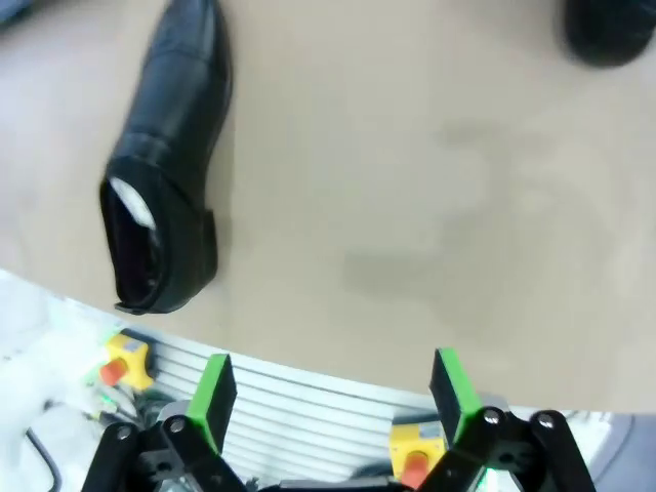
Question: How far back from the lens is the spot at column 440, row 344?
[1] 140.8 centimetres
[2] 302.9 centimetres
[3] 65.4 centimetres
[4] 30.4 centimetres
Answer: 4

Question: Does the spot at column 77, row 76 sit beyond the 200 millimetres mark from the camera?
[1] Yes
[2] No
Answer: 1

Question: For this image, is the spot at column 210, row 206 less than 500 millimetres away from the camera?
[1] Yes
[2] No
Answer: 1

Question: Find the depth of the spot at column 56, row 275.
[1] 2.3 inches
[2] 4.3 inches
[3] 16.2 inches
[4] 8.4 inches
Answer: 3

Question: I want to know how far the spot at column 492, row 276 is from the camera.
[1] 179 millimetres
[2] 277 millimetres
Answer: 2

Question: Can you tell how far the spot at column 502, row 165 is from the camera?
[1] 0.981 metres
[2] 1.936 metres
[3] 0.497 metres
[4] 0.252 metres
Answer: 4

